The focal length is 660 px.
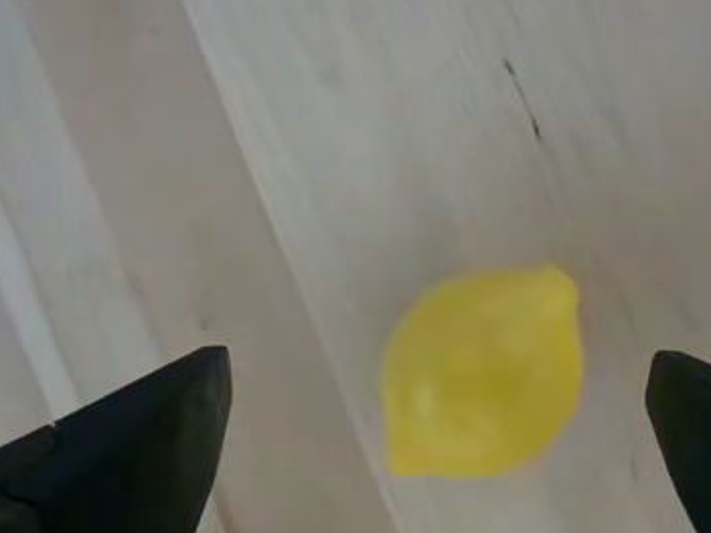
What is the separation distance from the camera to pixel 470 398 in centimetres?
13.4

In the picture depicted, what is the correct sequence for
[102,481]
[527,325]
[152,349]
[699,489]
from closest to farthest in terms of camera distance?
[102,481] < [699,489] < [527,325] < [152,349]

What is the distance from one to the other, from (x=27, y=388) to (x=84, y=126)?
0.269ft

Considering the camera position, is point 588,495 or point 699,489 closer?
point 699,489

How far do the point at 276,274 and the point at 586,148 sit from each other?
0.279ft

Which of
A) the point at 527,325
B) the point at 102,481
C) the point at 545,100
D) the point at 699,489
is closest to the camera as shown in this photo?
the point at 102,481

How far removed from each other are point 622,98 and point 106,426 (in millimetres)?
129

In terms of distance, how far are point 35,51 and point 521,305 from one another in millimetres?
152

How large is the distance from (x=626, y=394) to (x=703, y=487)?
70 millimetres

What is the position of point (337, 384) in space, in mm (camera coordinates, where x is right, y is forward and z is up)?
(-5, 176, -31)

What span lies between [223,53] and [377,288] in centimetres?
7.4

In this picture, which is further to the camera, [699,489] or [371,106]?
[371,106]

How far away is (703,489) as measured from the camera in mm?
89

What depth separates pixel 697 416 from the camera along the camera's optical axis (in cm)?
8.9

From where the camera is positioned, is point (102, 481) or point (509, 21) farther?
point (509, 21)

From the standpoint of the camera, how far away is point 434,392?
13.7 cm

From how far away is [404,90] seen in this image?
162 mm

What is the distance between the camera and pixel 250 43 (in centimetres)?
17.1

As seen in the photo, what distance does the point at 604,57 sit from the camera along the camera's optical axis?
148 millimetres

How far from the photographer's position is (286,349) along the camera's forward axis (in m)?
0.179

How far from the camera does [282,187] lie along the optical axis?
0.174 m

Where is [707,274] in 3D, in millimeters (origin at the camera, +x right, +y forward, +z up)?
(82, 148, -2)

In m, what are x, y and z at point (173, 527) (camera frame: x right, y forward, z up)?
(-0.023, 0.085, -0.034)
